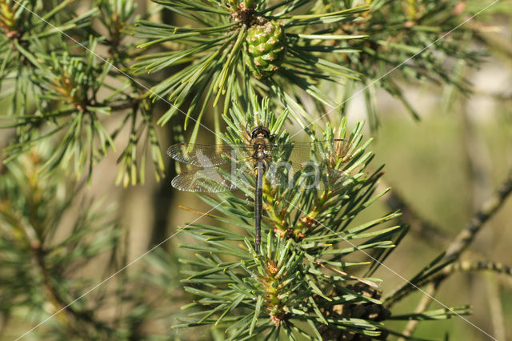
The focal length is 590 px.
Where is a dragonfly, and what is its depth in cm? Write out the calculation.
Position in the image: (258, 164)
Endpoints: (172, 180), (342, 159)
Span in pixels = sqrt((342 - 172)**2 + (180 - 159)**2) = 171 px
Physical span ~ 8.3 cm
Depth = focal length * physical span / span in pixels = 590 * 8.3 / 171 = 28.6 cm
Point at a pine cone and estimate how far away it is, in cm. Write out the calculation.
Position in the image: (265, 49)
Endpoints: (260, 78), (270, 20)
Span in pixels = sqrt((270 - 260)**2 + (78 - 20)**2) = 59 px
Physical span ~ 2.8 cm
Depth = focal length * physical span / span in pixels = 590 * 2.8 / 59 = 28.0 cm
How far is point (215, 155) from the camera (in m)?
0.331
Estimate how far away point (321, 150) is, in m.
0.273
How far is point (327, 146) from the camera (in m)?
0.272
